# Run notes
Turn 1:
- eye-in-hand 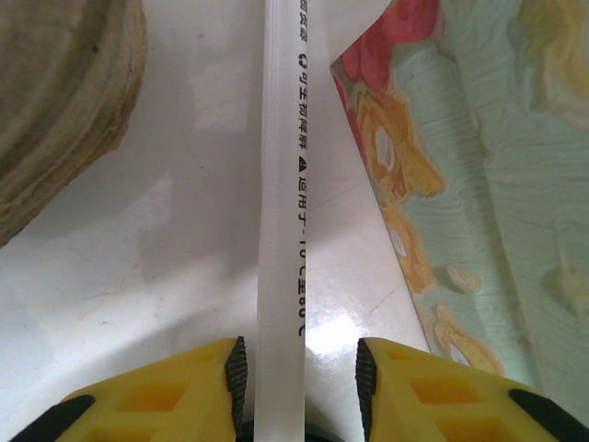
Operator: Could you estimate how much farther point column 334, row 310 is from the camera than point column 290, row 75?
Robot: 5.6 centimeters
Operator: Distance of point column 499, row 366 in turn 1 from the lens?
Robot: 9.5 centimeters
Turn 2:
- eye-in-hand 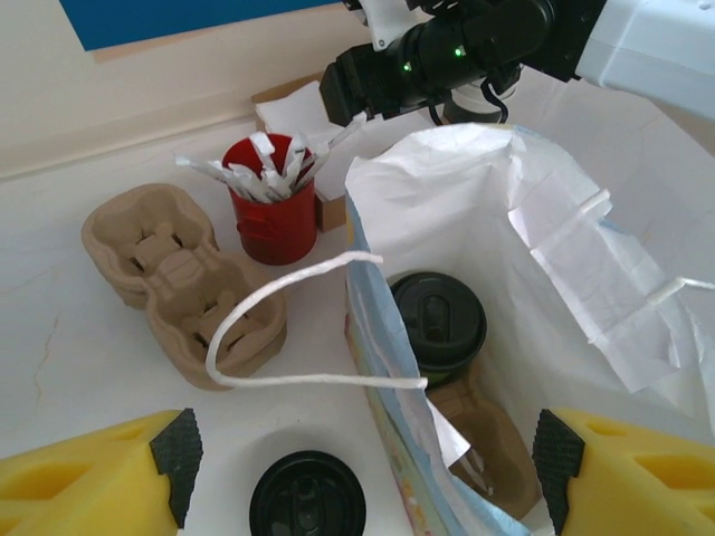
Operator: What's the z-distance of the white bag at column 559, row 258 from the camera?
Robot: 26.7 centimeters
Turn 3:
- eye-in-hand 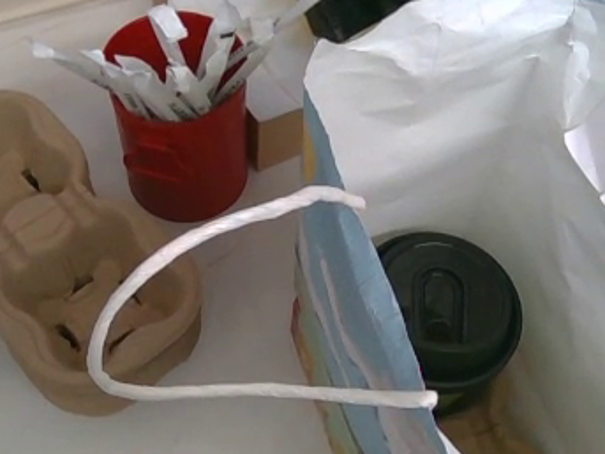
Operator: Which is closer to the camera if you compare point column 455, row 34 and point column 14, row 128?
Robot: point column 455, row 34
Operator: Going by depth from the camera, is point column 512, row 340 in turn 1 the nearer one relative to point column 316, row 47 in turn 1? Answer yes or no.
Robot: yes
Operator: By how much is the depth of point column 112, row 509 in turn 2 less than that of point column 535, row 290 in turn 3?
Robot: 30.0 centimeters
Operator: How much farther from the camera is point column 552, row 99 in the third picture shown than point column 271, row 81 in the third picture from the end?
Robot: 22.2 centimeters
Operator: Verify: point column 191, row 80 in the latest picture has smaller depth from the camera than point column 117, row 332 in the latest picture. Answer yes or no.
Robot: yes
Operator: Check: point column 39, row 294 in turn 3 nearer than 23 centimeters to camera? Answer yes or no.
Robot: no
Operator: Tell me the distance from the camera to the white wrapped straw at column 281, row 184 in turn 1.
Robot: 8.0 centimeters
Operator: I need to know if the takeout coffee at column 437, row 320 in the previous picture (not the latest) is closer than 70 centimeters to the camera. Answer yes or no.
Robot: yes
